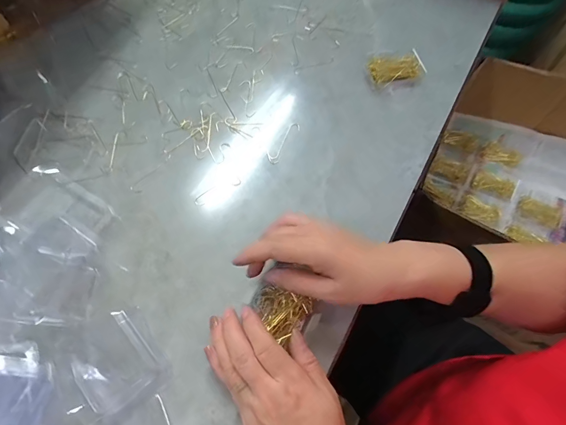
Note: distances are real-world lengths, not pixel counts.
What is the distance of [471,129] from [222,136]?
58.7cm

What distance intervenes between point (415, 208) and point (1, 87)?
600 millimetres

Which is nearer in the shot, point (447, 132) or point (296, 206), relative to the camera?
point (296, 206)

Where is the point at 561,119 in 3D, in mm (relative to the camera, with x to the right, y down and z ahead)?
(571, -192, 700)

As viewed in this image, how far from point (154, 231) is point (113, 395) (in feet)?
0.524

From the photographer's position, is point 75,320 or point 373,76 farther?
point 373,76

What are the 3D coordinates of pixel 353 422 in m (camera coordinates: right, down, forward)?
(0.108, 0.322, 0.523)

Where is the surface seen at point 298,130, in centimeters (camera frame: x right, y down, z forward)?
(2.0, -10.5, 43.9)

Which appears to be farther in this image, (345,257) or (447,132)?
(447,132)

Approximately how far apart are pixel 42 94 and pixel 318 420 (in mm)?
518

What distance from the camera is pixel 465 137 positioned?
72.1 centimetres

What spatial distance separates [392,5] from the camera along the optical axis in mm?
545

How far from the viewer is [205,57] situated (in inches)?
19.73

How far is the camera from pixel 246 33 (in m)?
0.527

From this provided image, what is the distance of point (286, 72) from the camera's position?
487 mm

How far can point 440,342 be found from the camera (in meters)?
0.472

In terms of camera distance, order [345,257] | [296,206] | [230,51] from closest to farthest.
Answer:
[345,257] < [296,206] < [230,51]

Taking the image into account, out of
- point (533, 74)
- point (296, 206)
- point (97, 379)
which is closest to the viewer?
point (97, 379)

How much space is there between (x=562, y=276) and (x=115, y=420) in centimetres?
39.7

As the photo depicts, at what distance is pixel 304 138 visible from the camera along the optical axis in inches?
17.08

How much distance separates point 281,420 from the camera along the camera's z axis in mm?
260

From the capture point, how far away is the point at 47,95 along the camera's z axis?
46.5 cm

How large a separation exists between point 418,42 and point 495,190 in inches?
13.04
